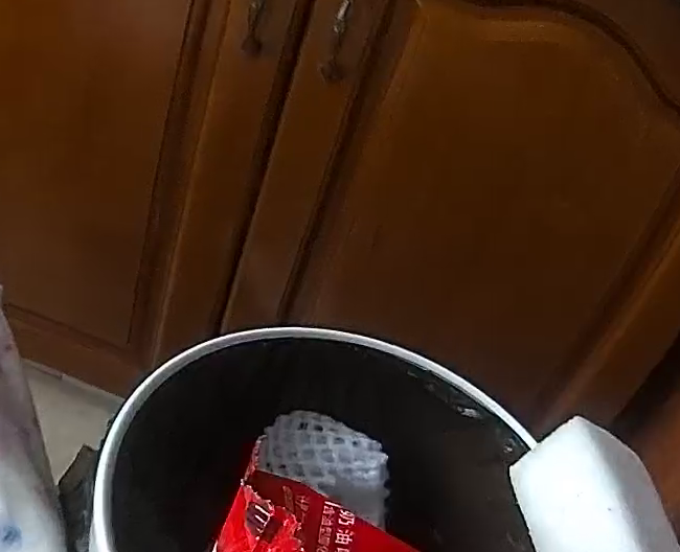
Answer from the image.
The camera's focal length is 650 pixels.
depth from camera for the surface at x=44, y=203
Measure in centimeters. 65.6 centimeters
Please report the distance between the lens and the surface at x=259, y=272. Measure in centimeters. 66.0 centimeters
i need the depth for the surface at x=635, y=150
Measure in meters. 0.528 meters
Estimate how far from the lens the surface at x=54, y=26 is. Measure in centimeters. 55.4 centimeters
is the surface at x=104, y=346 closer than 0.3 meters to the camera No
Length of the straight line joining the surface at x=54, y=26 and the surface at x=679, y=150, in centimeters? 57.6 centimeters
